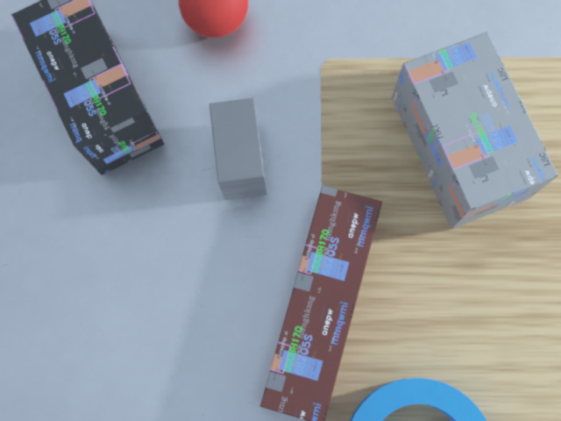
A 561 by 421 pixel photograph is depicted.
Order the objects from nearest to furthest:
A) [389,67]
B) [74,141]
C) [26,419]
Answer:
[74,141]
[26,419]
[389,67]

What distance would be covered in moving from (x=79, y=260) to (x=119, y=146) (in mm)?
104

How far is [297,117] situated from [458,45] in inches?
5.91

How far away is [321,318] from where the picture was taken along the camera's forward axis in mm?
584

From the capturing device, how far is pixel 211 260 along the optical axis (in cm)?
63.6

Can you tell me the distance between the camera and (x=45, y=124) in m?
0.67

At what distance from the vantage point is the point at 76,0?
598 mm

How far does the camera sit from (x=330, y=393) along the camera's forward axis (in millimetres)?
571

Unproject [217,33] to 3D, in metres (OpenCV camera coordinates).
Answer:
(-0.054, -0.152, 0.651)

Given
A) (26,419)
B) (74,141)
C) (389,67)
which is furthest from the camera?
(389,67)

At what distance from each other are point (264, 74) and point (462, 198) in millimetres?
214

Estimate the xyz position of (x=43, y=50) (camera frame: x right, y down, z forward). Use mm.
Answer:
(-185, -125, 589)

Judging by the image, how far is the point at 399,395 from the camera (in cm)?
58.4

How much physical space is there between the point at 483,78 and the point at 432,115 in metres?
0.05

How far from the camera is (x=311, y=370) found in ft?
1.89

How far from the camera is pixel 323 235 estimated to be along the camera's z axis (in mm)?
598

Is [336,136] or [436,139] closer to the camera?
[436,139]

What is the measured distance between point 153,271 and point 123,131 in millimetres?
122

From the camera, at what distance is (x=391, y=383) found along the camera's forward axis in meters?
0.59

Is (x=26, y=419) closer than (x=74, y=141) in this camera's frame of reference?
No

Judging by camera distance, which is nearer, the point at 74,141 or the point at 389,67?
the point at 74,141

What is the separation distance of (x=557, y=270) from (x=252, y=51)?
32.3cm

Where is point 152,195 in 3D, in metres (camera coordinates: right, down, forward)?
(-0.110, -0.013, 0.649)
